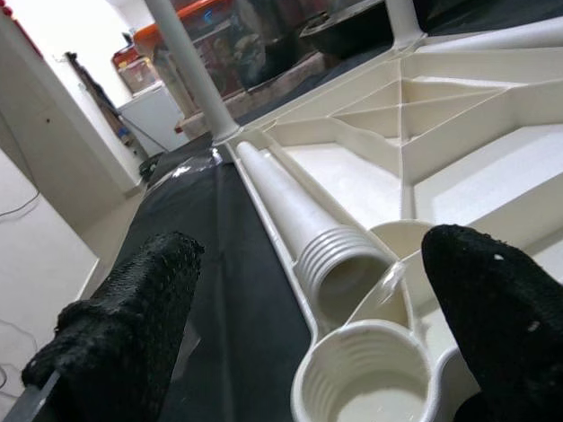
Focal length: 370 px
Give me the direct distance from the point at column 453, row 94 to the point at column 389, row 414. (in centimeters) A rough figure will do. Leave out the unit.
31

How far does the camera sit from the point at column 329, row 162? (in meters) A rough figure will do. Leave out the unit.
0.40

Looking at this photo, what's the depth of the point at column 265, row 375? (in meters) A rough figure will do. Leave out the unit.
0.20

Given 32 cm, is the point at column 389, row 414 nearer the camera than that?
yes

